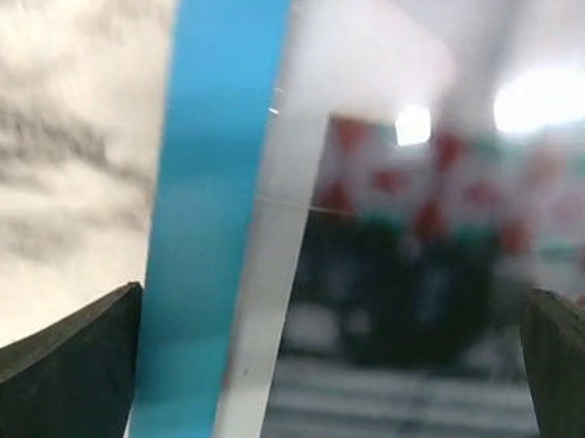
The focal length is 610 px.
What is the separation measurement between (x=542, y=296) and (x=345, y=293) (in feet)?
0.202

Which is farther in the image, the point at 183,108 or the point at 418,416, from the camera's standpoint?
the point at 418,416

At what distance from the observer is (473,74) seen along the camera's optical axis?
15.3 cm

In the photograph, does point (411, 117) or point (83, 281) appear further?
point (83, 281)

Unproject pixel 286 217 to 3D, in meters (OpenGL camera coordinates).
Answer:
(-0.001, 0.000, -0.172)

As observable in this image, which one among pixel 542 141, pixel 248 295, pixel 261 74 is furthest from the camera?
pixel 248 295

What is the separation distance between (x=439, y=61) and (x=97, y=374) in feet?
0.351

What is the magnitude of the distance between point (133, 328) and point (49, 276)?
0.065 meters

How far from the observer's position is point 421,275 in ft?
0.574

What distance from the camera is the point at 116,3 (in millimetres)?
158

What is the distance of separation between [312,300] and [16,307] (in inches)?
3.61

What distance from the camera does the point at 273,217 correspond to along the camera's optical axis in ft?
0.564

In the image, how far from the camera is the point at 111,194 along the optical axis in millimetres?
179

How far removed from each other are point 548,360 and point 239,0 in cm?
10.0

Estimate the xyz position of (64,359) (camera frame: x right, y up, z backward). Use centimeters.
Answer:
(-3.8, -2.4, -10.9)

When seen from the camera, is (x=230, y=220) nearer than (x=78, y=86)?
Yes

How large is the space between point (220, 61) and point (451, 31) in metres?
0.059

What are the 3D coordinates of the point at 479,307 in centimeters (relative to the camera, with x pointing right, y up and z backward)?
(5.6, -2.7, -17.7)

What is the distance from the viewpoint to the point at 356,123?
0.161 m

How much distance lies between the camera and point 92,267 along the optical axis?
189 mm

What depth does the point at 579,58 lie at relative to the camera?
0.491 feet

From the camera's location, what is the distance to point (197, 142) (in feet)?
0.446

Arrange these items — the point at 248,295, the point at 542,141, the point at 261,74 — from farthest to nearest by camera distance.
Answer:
the point at 248,295 → the point at 542,141 → the point at 261,74
